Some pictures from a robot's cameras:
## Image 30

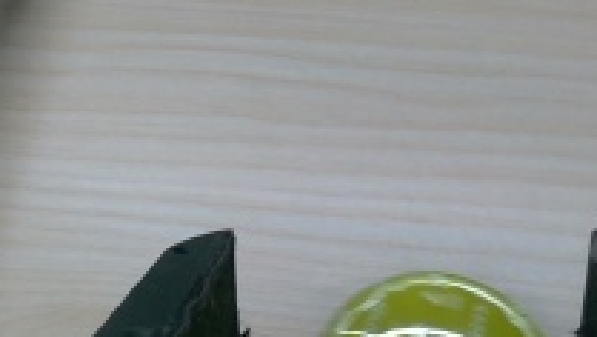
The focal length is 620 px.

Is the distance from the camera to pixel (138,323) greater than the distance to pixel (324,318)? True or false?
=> False.
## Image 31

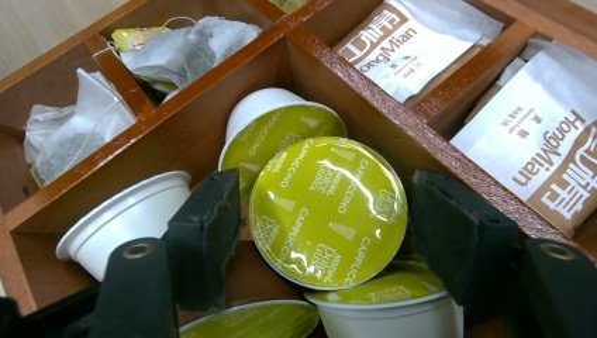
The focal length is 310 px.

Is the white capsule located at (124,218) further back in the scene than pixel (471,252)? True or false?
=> True.
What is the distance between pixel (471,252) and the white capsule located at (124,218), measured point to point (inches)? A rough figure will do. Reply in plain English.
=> roughly 4 inches
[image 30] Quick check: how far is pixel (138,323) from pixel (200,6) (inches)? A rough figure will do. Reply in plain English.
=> approx 8 inches
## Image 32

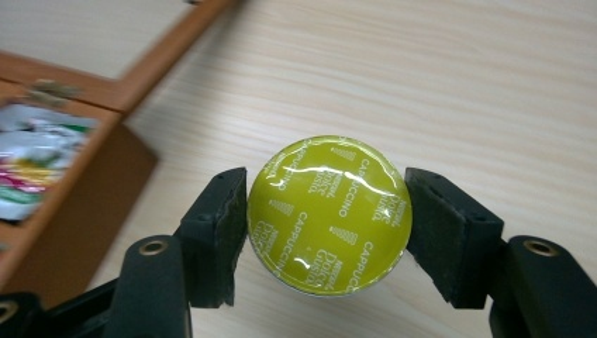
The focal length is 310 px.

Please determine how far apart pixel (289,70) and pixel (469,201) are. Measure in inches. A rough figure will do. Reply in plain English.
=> Looks like 7 inches.
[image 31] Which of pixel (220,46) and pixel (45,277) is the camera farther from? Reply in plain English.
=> Pixel (220,46) is more distant.
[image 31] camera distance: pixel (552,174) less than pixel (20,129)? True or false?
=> True.
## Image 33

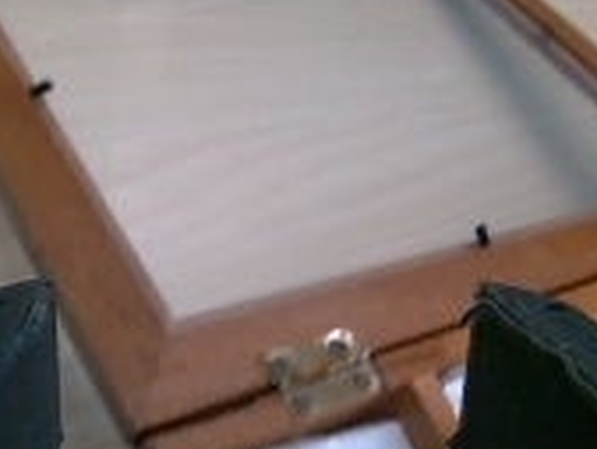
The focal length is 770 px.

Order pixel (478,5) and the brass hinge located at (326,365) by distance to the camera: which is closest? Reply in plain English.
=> The brass hinge located at (326,365) sits closer.
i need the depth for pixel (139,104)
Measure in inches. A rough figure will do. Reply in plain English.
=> Estimated at 10 inches.
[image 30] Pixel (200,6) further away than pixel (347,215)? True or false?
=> True.
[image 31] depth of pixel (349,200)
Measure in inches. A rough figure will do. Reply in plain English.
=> Roughly 4 inches from the viewpoint.
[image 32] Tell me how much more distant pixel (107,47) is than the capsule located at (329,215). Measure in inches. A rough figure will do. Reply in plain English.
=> Pixel (107,47) is farther by 6 inches.
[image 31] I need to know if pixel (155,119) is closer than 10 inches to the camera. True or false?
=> True.
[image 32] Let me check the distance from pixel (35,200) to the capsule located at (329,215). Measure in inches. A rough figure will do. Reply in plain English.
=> ~5 inches
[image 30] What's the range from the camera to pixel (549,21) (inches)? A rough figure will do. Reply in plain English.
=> I'd say 9 inches.
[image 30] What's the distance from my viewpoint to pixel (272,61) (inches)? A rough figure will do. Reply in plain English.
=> Close to 9 inches.
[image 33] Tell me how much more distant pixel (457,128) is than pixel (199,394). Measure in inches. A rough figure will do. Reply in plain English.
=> About 7 inches.
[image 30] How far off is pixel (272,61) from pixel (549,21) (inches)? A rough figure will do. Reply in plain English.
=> I get 4 inches.
